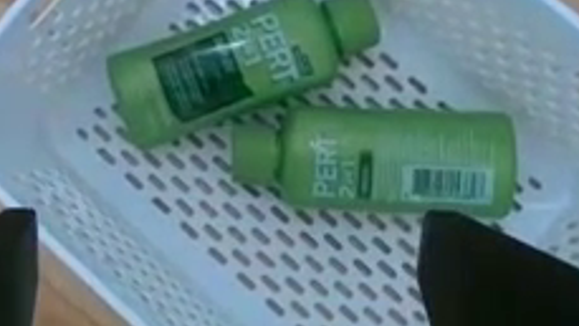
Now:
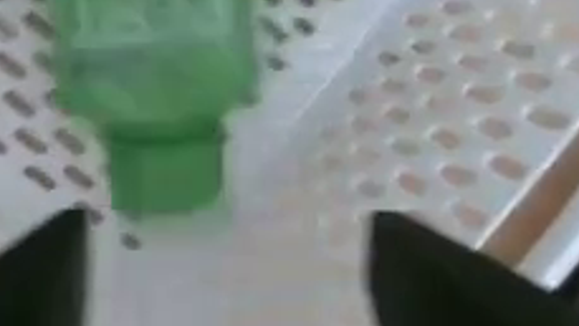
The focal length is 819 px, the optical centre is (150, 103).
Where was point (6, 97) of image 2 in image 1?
[286, 280]
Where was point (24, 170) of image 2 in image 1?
out of view
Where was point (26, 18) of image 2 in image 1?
[301, 234]
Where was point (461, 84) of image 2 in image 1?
hidden
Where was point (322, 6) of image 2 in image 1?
hidden
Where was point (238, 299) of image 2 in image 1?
out of view
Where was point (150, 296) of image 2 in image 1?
out of view
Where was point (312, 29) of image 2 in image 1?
hidden
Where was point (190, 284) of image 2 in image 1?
out of view
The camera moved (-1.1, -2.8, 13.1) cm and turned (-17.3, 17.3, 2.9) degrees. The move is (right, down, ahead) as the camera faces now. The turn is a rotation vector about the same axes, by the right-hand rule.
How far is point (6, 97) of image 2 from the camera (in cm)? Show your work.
Match in image 1: (286, 280)
Lens distortion: small
Without the rotation = (286, 280) rotated by (17.3, -17.3, -2.9) degrees = (37, 27)
Shift in y = 27 − 97 = -70 px
Pixels from centre = 27 − 103 = -76 px
Depth = (focal length × move down − pixels from centre × move ahead) ÷ shift = (819 × (-2.8) − (-76) × 13.1) ÷ (-70) = (-2293.2 − (-995.6)) ÷ (-70) = -1297.6 ÷ (-70) = 18.5 cm
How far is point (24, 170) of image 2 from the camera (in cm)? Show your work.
Match in image 1: out of view, so can't triangulate
Depth by eye ≈ 18.7 cm
